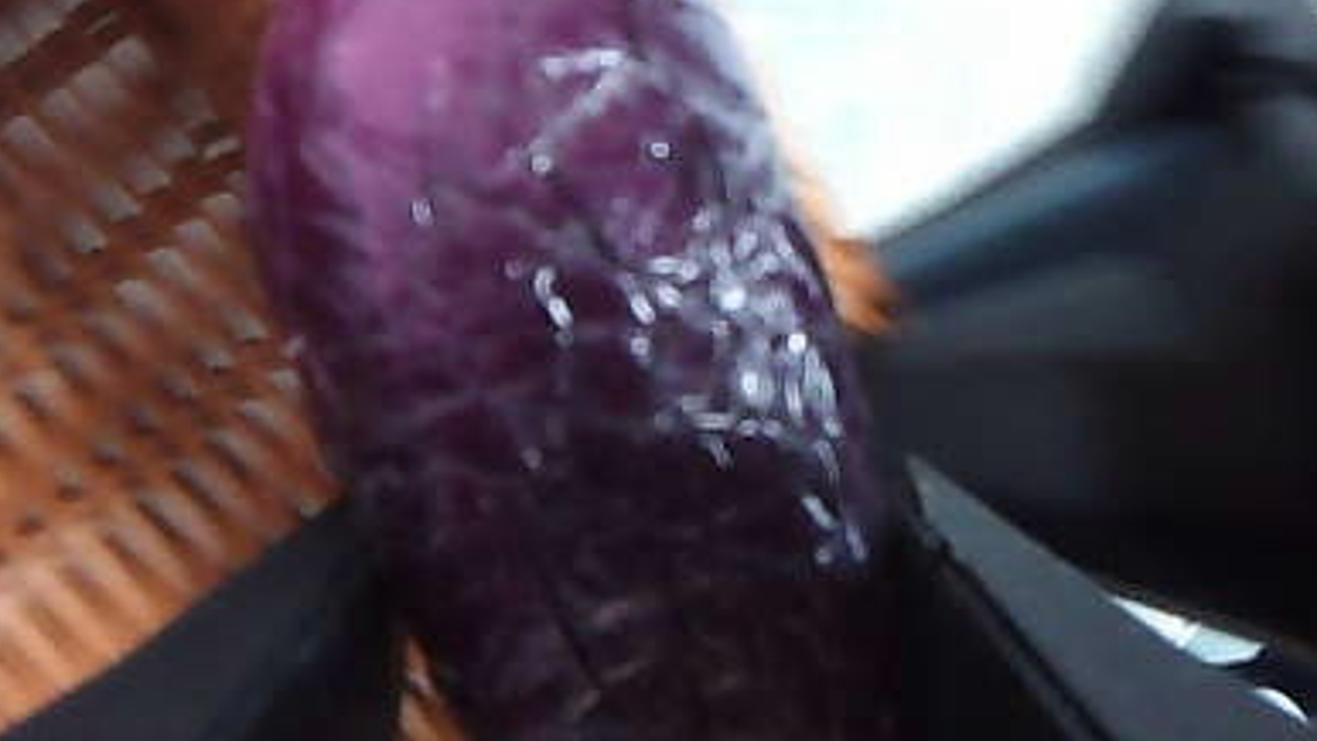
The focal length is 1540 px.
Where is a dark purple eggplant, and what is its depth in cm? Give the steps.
Location: (574, 404)
Endpoints: (391, 569), (856, 390)
Size in pixels = √((856 - 391)² + (569 - 390)²) = 498 px
True size ≈ 3.5 cm
Distance from the camera = focal length × true size / size in pixels = 1540 × 3.5 / 498 = 10.8 cm
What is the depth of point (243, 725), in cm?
9.0
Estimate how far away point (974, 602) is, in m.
0.105
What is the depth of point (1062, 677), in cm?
9.3
